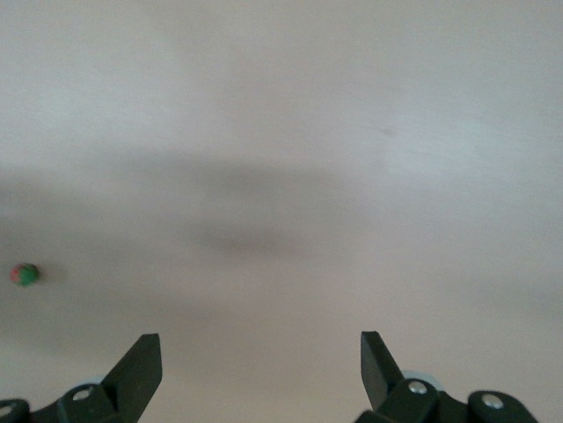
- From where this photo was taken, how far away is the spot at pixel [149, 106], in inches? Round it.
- 17 inches
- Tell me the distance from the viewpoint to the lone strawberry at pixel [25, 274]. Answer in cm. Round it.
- 48 centimeters
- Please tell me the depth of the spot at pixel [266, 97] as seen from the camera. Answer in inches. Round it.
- 16 inches
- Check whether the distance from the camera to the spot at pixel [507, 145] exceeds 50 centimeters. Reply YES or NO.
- NO
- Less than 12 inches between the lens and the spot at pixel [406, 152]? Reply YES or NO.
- NO
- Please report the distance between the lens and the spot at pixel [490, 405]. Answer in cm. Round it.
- 9 centimeters
